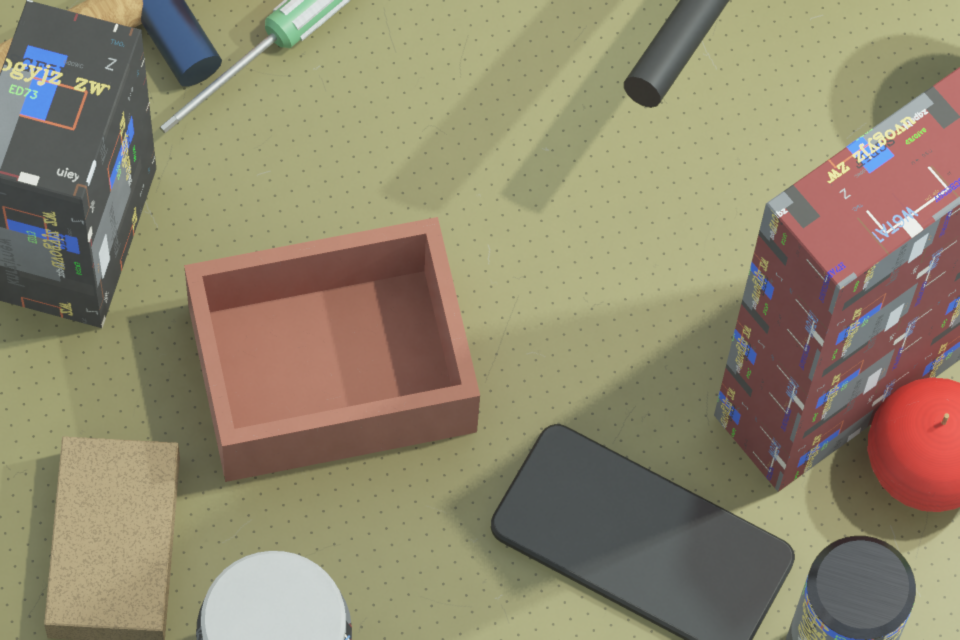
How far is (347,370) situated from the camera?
2.039 metres

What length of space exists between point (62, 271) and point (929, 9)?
509mm

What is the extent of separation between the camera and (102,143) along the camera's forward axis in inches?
75.01

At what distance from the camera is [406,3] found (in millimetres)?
2126

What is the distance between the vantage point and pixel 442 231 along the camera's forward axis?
2.074 metres

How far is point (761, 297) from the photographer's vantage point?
1.865m

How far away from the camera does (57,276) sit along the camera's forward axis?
1.995 meters

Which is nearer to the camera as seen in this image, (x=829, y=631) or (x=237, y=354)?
(x=829, y=631)

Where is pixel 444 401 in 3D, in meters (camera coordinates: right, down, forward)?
(-0.018, 0.042, 1.980)

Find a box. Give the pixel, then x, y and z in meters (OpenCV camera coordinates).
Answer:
(112, 540), at (-0.189, 0.113, 1.976)

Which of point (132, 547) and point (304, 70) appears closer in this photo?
point (132, 547)

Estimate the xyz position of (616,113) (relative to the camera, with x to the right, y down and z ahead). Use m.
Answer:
(0.075, -0.113, 2.104)

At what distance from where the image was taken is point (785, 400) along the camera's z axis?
1.925 meters

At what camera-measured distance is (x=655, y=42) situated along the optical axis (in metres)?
1.990

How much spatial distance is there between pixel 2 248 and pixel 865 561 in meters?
0.472

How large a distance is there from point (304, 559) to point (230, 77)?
1.061 ft

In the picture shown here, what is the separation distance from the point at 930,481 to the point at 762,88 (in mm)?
263

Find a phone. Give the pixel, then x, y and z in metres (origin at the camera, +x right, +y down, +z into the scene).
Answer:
[641, 539], at (0.084, 0.114, 2.002)
